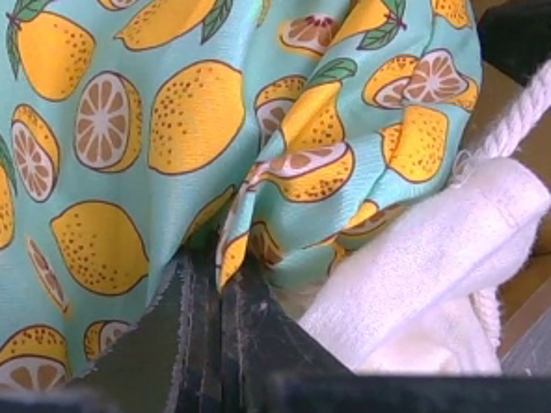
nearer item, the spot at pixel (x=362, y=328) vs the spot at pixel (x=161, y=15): The spot at pixel (x=362, y=328)
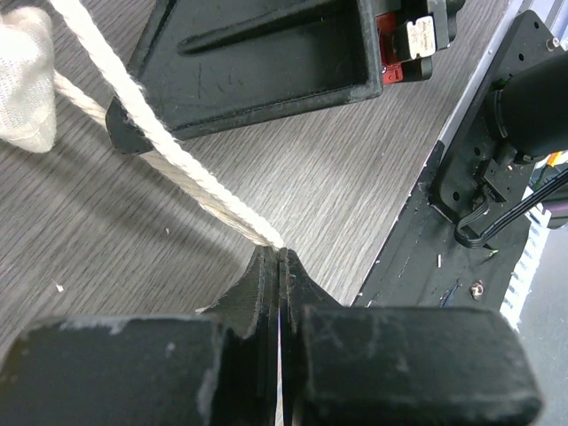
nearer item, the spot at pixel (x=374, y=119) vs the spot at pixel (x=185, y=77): The spot at pixel (x=185, y=77)
